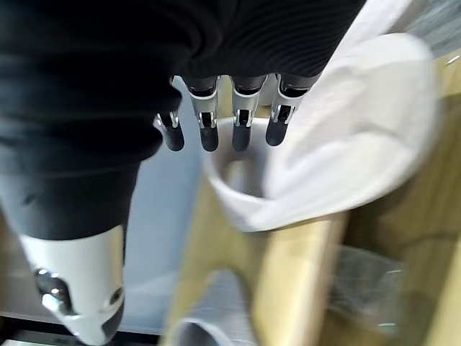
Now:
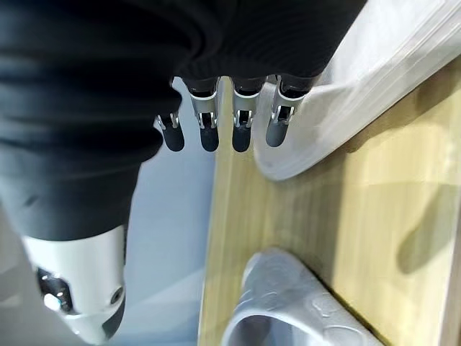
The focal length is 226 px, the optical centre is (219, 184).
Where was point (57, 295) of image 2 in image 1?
on the gripper
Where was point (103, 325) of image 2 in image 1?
on the gripper
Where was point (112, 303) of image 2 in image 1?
on the gripper
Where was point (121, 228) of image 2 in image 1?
on the gripper
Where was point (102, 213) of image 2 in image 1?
on the gripper
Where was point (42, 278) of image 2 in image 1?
on the gripper
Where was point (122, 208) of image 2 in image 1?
on the gripper
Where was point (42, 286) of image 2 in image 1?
on the gripper
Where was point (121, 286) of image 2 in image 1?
on the gripper
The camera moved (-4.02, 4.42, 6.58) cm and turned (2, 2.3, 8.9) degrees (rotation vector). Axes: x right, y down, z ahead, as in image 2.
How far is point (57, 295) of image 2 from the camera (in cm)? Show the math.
Same point in image 1: it moves with the camera, so can't triangulate
Depth ≈ 6.6 cm
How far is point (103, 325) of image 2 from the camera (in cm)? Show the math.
Same point in image 1: it moves with the camera, so can't triangulate
Depth ≈ 7.9 cm
